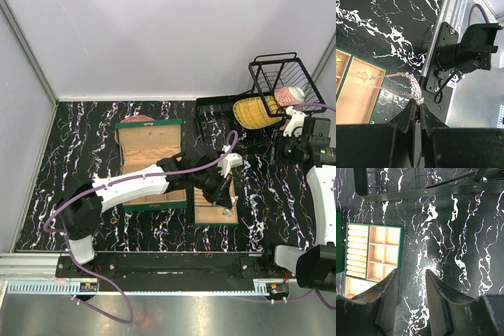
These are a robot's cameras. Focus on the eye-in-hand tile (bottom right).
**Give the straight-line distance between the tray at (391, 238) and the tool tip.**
0.222 m

